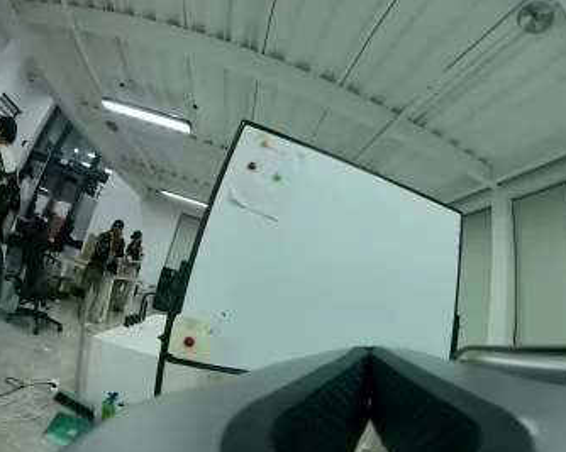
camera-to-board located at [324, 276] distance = 2.9 feet
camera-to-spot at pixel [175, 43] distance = 6.0 feet
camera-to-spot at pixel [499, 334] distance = 5.6 feet
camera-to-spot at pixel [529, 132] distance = 4.7 feet
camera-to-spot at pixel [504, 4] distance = 2.5 feet
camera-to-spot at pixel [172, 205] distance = 17.2 feet
